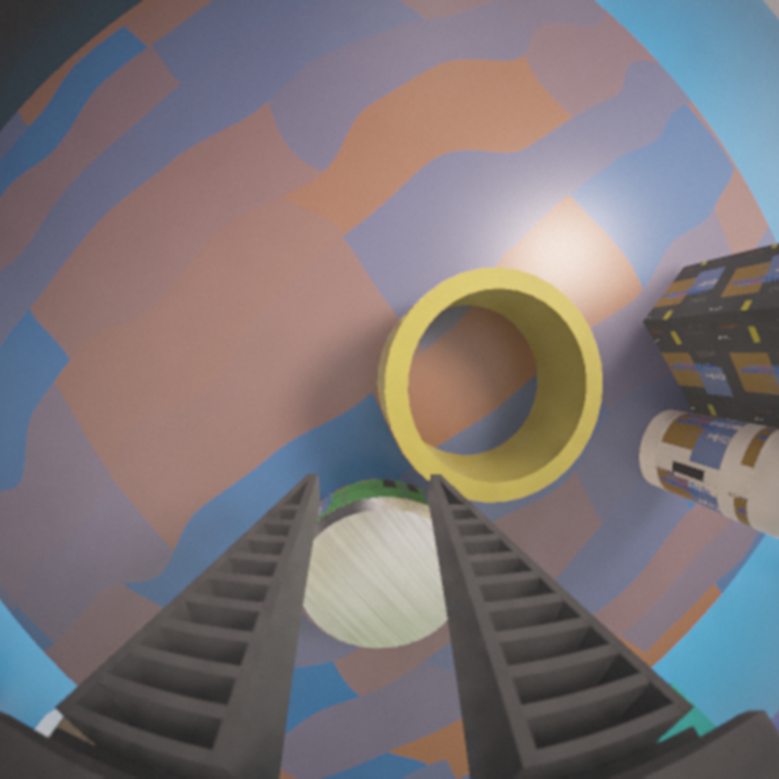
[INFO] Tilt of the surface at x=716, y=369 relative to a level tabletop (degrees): 90°
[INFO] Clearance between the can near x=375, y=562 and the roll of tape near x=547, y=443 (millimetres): 12 mm
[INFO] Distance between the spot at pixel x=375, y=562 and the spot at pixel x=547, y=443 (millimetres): 92 mm
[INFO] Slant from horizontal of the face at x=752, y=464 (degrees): 89°
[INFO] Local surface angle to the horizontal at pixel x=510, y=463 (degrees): 90°
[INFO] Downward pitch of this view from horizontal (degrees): 84°
